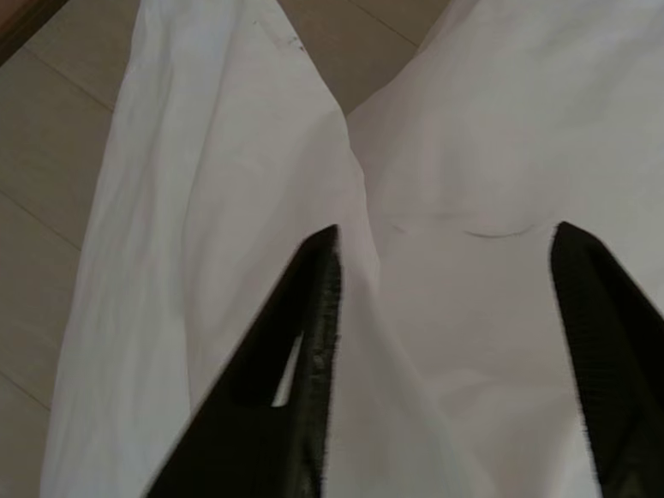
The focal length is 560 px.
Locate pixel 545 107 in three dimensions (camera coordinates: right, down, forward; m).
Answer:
(0.107, -0.071, 0.273)

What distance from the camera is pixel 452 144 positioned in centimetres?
27.1

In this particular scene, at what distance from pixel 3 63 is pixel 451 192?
3.010 feet

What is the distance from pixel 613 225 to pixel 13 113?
3.027 ft

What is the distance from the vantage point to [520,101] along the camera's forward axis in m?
0.275

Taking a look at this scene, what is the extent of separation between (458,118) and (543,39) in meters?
0.069

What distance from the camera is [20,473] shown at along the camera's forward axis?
0.797m

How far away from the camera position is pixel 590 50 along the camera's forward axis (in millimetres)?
282

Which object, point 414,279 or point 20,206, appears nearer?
point 414,279

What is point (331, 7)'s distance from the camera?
3.138ft

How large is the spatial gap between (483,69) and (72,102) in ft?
2.627

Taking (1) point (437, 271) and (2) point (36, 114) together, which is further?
(2) point (36, 114)

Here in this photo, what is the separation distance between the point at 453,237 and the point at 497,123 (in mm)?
63

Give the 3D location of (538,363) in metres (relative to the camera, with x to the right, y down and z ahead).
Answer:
(0.091, 0.050, 0.236)

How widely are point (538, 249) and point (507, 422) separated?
79mm

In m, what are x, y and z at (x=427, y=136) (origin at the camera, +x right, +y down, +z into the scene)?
(0.048, -0.056, 0.276)

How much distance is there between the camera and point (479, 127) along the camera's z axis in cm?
27.1

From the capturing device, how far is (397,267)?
0.261m

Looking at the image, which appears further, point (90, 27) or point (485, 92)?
point (90, 27)

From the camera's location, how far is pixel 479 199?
0.854ft

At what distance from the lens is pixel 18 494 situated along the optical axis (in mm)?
790
